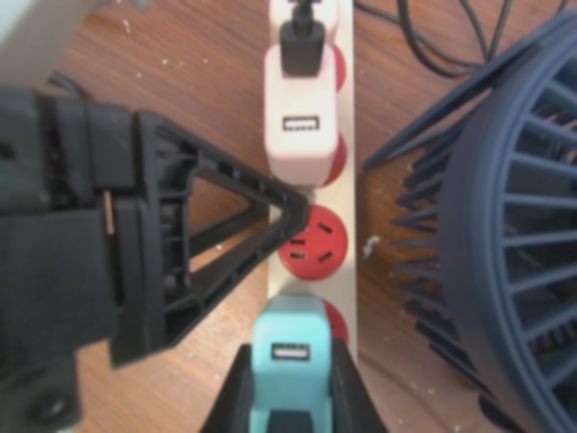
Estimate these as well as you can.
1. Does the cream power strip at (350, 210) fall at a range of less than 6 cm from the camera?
No
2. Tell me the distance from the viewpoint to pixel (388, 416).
13.3 cm
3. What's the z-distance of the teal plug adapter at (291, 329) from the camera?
7.6 cm
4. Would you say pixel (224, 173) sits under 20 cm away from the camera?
Yes
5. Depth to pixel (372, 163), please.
13.2 cm
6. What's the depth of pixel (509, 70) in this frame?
7.0 cm
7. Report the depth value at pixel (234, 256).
8.5 cm
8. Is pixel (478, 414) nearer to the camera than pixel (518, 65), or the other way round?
Pixel (518, 65)
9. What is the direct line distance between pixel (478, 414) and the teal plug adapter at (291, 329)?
13.5 cm
